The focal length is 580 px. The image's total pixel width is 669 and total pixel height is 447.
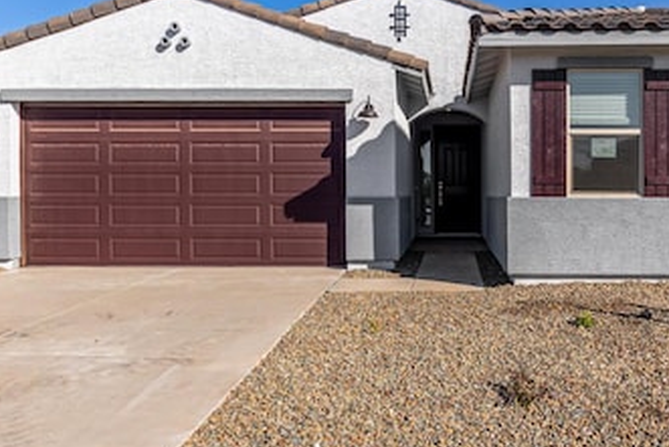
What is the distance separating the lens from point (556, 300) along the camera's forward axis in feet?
20.7

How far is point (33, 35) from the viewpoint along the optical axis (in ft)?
32.7

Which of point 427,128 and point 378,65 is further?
point 427,128

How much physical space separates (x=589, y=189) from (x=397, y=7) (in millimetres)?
8412

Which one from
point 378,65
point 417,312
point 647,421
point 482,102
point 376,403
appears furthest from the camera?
point 482,102

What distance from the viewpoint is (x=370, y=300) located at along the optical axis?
696 cm

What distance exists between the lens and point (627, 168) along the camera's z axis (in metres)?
6.83

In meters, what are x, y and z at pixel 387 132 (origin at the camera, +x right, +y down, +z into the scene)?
(0.87, -1.46, 9.10)

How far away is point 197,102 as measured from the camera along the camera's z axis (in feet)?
31.5

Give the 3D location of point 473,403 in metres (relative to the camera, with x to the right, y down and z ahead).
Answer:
(0.92, 1.16, 3.71)

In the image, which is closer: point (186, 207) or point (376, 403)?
point (376, 403)

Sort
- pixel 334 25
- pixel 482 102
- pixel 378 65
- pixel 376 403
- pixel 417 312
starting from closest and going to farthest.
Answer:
pixel 376 403, pixel 417 312, pixel 378 65, pixel 482 102, pixel 334 25

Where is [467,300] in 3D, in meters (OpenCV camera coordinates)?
(1.59, 0.89, 6.66)

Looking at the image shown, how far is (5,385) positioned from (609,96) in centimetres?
674

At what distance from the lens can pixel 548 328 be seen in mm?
5264

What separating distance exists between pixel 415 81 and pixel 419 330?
559cm

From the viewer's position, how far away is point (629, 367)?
4.12 m

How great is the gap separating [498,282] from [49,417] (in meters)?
5.32

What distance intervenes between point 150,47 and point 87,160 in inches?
82.1

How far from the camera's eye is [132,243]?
1005cm

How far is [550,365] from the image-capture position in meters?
4.29

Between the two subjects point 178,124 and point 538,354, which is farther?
point 178,124

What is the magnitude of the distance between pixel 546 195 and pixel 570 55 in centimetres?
182
